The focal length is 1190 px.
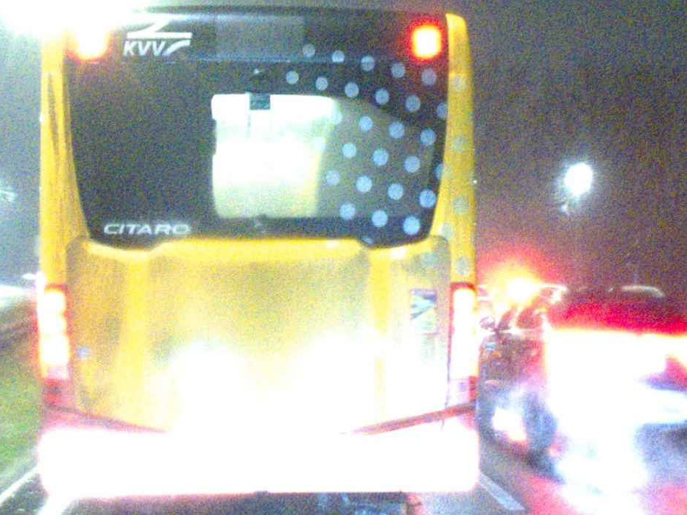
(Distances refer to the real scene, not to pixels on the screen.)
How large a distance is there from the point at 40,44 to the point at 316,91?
4.94 feet

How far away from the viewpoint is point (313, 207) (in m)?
6.54

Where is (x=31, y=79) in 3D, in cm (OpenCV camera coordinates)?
(-168, -91, 635)

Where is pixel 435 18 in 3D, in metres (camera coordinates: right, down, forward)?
(0.51, -1.28, 6.71)

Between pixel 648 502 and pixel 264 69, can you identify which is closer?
pixel 264 69

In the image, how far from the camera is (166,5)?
6.54 meters

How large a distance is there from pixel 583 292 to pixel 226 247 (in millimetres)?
5773

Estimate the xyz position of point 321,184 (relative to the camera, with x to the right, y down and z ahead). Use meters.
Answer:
(-0.12, -0.38, 6.52)

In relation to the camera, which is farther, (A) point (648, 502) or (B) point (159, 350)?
(A) point (648, 502)

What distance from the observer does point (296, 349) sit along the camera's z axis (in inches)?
256

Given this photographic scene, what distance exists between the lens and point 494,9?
22.3 feet

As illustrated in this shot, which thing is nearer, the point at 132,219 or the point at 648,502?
the point at 132,219

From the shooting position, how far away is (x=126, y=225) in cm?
646

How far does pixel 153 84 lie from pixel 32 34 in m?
0.68

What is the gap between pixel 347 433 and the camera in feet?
21.4

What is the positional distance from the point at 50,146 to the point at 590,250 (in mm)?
6515

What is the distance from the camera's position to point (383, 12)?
6.54 meters

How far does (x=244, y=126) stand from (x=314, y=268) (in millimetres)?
828

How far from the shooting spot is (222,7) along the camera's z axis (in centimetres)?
661

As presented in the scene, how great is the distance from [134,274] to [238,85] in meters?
1.14

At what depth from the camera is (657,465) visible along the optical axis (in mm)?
9705
